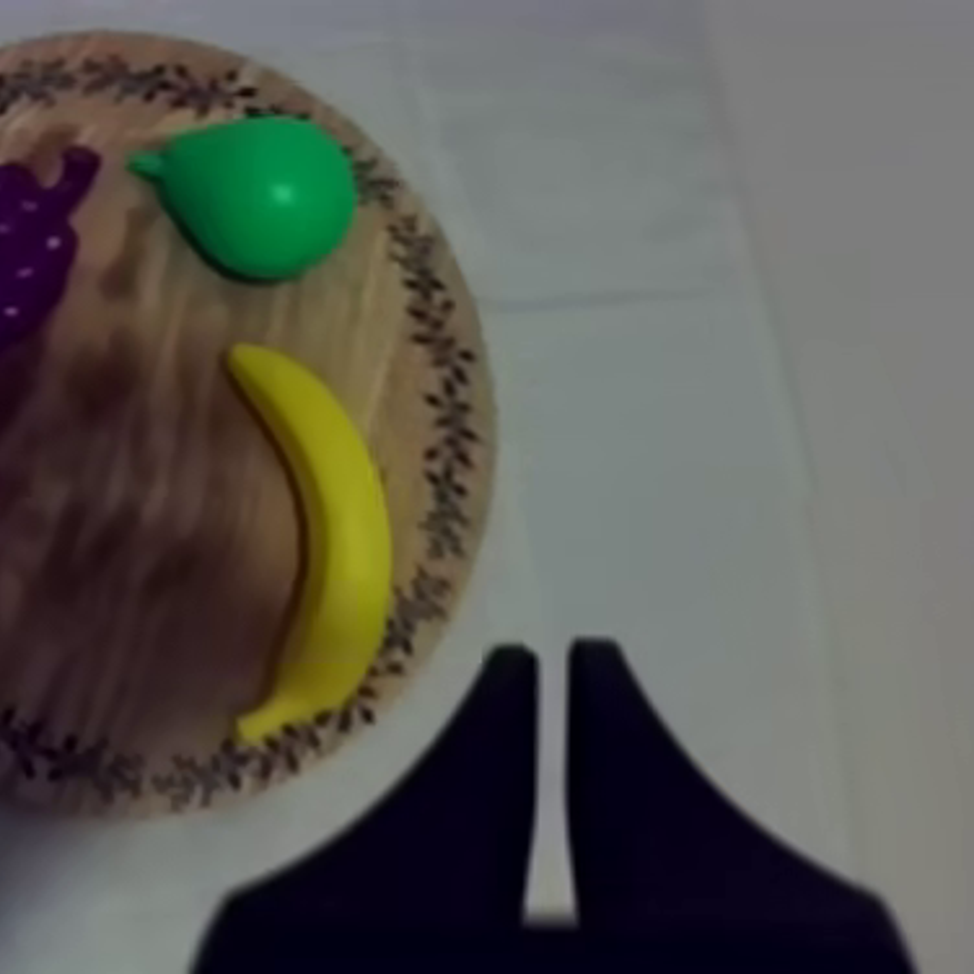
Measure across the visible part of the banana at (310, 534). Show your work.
Actual size ≈ 12.5 cm
Opposite edges: (307, 370), (315, 714)
Apparent size = √((315 - 307)² + (714 - 370)²) = 344 px
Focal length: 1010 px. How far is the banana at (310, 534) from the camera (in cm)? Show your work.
Distance = focal length × actual size / apparent size = 1010 × 12.5 / 344 = 36.7 cm
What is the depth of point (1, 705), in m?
0.299
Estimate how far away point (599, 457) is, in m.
0.470
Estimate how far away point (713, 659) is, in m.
0.499
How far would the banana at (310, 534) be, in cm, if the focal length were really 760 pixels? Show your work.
Distance = focal length × actual size / apparent size = 760 × 12.5 / 344 = 27.6 cm
